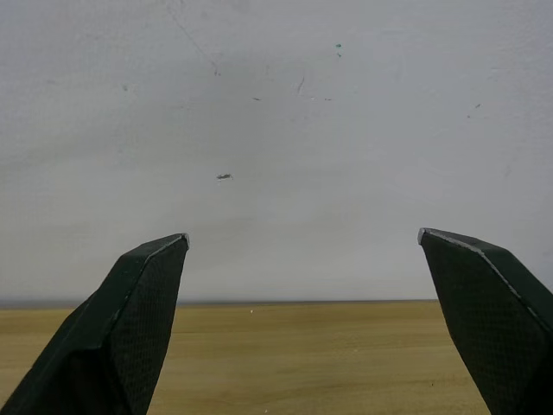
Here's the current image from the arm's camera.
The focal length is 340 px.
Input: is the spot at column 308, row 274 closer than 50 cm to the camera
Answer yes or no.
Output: Yes.
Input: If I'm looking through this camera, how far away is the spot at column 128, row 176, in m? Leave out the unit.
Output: 0.147
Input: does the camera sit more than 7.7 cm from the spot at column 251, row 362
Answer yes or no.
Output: Yes.
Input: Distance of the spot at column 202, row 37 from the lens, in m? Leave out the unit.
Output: 0.122
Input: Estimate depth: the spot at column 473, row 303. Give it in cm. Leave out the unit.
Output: 7.5
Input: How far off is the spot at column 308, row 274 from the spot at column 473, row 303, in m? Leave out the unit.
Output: 0.131
